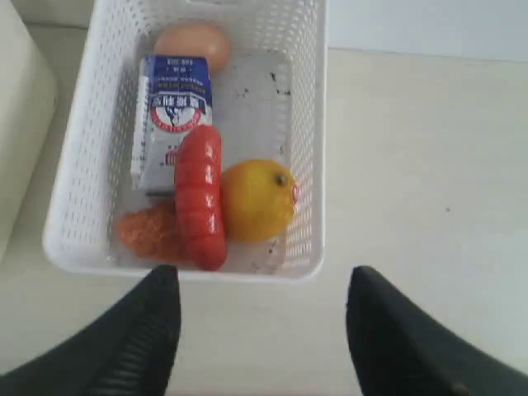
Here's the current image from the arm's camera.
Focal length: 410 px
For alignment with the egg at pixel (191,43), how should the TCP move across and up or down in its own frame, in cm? Move the gripper 5.1 centimeters left and 6.4 centimeters up.
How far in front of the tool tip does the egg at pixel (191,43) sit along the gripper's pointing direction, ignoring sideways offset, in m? 0.218 meters along the approach axis.
